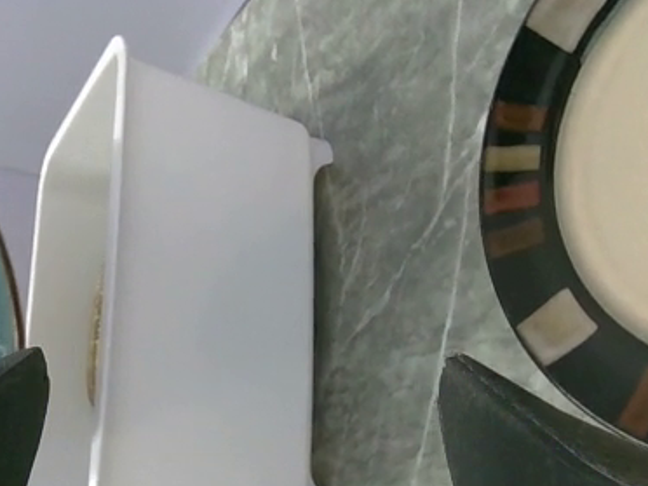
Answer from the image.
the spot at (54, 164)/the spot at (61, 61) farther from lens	the spot at (61, 61)
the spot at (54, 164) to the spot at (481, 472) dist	56 cm
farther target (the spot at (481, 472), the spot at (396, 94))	the spot at (396, 94)
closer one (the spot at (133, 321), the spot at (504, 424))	the spot at (504, 424)
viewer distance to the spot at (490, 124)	33 cm
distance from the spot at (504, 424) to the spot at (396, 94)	37 cm
